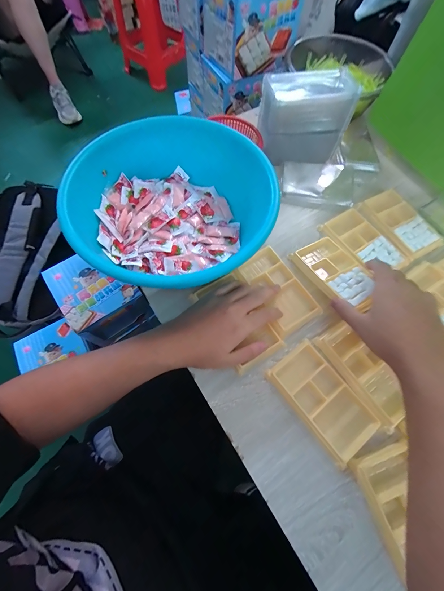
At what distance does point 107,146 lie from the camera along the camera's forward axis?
1.179ft

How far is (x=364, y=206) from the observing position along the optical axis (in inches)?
17.54

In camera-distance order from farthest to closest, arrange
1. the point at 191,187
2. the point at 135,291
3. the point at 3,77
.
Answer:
the point at 3,77, the point at 135,291, the point at 191,187

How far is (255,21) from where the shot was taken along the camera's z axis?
48.6 centimetres

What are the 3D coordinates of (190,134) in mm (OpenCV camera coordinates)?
(-50, -252, 386)

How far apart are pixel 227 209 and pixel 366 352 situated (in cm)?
31.6

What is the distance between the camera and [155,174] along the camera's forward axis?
42.9 cm

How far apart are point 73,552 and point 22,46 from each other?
1.970m

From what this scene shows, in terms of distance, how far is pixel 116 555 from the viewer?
457 millimetres

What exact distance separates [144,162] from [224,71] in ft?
1.179

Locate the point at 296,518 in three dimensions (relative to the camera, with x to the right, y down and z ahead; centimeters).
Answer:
(8.3, 24.9, 27.4)

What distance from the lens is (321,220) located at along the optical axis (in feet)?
1.450

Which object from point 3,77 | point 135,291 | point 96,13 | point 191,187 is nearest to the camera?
point 191,187

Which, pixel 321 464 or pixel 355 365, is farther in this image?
pixel 355 365

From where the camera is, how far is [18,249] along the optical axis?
73.5cm

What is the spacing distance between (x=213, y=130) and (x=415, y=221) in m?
0.375

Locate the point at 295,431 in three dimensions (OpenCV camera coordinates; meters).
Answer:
(0.091, 0.169, 0.304)

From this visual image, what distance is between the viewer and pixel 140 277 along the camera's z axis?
0.274 metres

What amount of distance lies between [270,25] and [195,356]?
2.227ft

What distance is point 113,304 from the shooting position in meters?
0.498

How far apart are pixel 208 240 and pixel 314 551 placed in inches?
15.92

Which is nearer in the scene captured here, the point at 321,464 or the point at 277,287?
the point at 321,464

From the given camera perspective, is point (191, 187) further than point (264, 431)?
Yes
